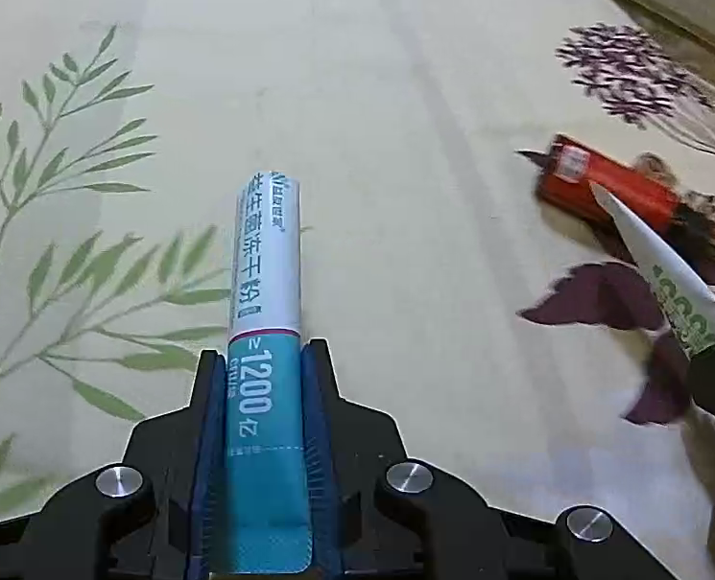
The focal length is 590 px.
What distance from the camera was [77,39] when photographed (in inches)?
9.00

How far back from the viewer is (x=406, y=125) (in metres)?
0.22

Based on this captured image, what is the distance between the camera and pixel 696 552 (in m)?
0.14

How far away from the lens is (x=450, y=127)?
8.93 inches

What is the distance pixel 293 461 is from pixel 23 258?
11.0 cm

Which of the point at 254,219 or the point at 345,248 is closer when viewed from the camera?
the point at 254,219

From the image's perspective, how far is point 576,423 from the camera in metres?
0.16

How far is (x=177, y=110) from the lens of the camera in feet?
0.68

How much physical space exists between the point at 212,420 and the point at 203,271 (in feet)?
0.25

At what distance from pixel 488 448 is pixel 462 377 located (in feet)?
0.07

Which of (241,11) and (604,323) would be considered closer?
(604,323)

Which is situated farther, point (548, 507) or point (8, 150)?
point (8, 150)

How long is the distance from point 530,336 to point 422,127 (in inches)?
3.81

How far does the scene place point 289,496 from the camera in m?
0.10

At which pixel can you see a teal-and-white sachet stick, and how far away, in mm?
[266, 269], 140 mm

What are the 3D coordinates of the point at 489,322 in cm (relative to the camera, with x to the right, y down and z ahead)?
(4.0, 1.0, 17.3)

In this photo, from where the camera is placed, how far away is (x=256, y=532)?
9.8 cm

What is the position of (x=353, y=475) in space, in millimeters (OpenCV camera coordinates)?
(0, 27, 84)
